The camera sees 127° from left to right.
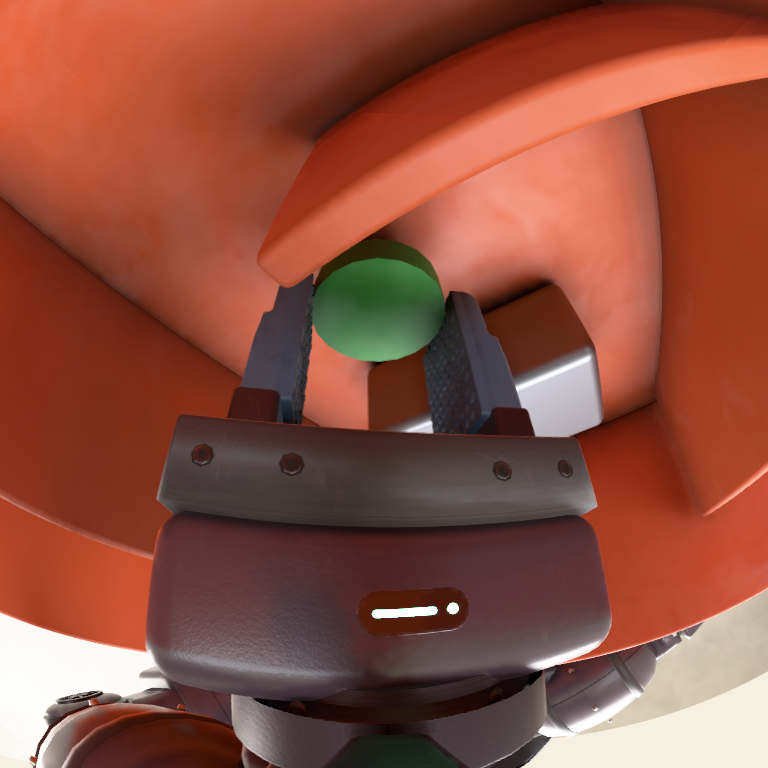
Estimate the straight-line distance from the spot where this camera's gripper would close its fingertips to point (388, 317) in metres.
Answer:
0.010

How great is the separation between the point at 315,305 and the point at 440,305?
43 millimetres

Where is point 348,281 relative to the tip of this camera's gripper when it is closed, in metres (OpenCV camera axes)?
(-0.008, -0.009, -0.021)

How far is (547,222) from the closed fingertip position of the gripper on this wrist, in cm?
8.9

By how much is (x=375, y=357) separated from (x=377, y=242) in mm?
47

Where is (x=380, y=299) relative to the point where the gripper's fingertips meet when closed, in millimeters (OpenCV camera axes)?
(2, -4, -15)

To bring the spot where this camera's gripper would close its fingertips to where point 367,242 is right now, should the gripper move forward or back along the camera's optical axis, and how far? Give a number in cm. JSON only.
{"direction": "back", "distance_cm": 2.0}

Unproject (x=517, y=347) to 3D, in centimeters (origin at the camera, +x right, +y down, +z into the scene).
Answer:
(6.0, -1.6, 14.8)

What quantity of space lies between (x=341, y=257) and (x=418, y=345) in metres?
0.046

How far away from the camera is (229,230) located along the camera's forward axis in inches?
5.02

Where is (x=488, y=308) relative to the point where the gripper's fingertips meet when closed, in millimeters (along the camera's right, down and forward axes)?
(58, -15, 41)

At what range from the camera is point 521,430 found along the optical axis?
0.083 m

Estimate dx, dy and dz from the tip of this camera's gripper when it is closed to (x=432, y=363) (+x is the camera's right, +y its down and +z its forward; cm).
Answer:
(2.2, 1.6, 0.3)

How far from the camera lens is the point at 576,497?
0.222ft

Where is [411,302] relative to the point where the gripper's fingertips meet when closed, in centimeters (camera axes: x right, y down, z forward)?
(1.3, -0.4, -1.3)

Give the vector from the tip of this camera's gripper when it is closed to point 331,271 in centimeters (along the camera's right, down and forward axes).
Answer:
(-1.3, -1.2, -2.3)

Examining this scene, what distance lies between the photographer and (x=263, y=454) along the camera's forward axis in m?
0.062

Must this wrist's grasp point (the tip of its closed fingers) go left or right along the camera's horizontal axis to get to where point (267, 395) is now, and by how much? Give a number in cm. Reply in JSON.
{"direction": "left", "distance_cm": 2.3}

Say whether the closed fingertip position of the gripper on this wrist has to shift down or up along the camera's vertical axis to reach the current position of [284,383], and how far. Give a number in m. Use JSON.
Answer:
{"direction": "down", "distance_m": 0.024}

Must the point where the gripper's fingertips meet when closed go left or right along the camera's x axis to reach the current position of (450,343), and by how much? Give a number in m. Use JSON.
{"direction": "right", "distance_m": 0.026}
